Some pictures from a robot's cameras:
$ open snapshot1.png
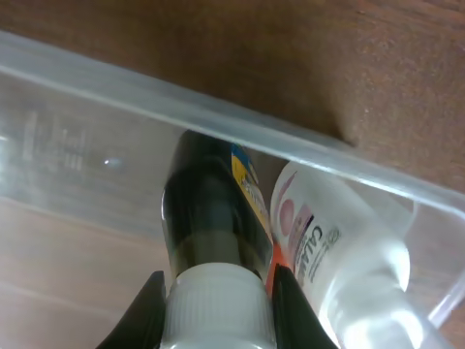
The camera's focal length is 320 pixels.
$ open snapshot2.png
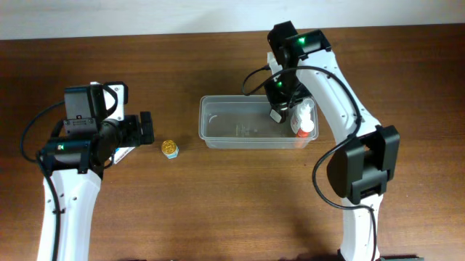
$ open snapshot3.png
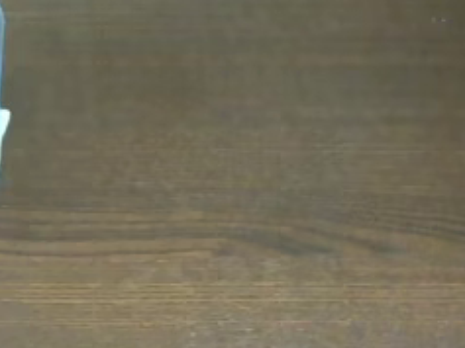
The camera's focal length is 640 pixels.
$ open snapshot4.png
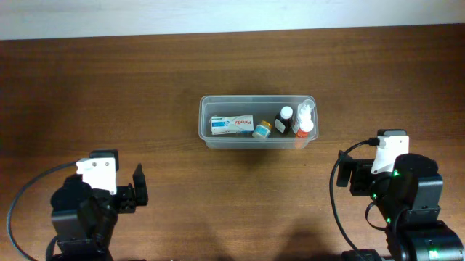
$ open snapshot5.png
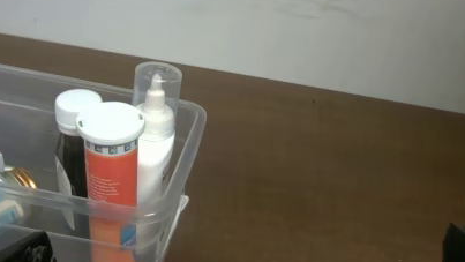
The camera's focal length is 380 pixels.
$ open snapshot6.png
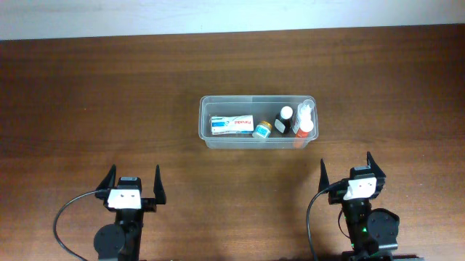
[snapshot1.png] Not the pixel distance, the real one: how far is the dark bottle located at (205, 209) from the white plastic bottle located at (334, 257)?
Straight line: 2.4 in.

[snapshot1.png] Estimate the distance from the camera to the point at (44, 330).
10.5 in.

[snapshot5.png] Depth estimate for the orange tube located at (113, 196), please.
Estimated at 8.1 in.

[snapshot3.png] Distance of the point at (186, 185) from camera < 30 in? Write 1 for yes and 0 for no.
1

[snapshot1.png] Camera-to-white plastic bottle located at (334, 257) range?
It's roughly 5.0 in from the lens.

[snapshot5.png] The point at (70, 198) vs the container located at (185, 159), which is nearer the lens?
The point at (70, 198) is the nearer one.

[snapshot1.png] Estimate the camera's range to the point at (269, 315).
Looks like 2.7 in.

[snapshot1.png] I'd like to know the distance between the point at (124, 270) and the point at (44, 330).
Around 4.2 in, point to point.

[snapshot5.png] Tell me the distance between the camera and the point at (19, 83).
Somewhere near 12.2 in.

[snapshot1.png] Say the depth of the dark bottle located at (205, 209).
Estimated at 3.8 in.

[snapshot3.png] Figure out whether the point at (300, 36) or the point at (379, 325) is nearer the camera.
The point at (379, 325) is closer to the camera.

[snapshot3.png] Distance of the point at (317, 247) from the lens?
Approximately 15.4 in.

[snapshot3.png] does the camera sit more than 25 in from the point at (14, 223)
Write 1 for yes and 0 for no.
0

